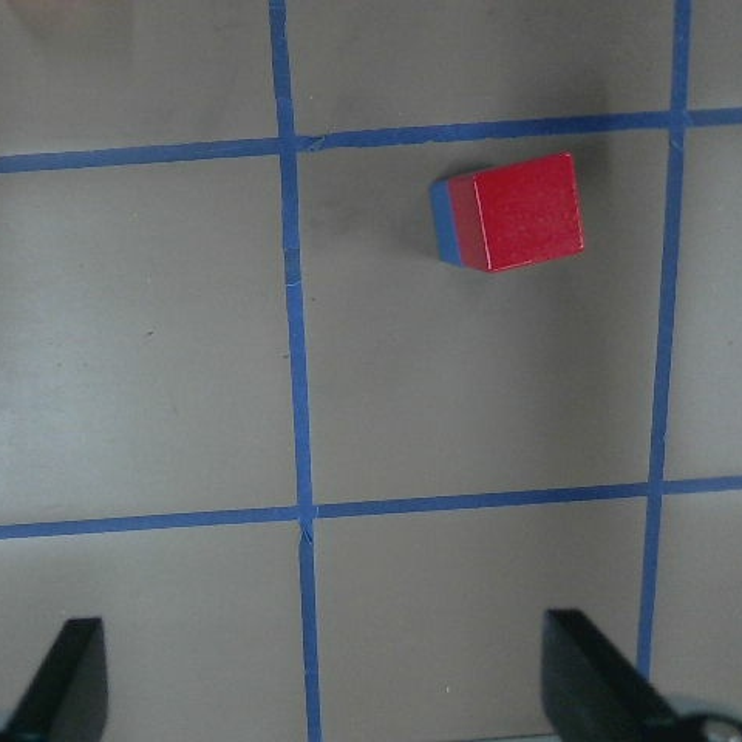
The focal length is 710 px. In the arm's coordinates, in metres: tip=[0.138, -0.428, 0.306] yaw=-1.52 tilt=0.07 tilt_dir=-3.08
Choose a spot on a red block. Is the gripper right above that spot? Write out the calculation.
Red block: pixel (512, 215)
Spot straight below the gripper: (285, 383)
Error right in the image ≈ 0.111 m
Error up in the image ≈ 0.101 m
Image right, in the arm's axes = (cos(yaw), sin(yaw)) = (cos(-1.52), sin(-1.52)) = (0.051, -0.999)
Image up, in the arm's axes = (-sin(yaw), cos(yaw)) = (0.999, 0.051)
Move = error right × image right + error up × image up = 0.111 × (0.051, -0.999) + 0.101 × (0.999, 0.051) = (0.107, -0.106) m
Goal = tip + move = (0.138, -0.428) + (0.107, -0.106) = (0.245, -0.534) m
Length of the move = √(0.107² + (-0.106)²) = 0.151 m
Lined up (within 0.02 m)? 0.151 ≥ 0.02, so no
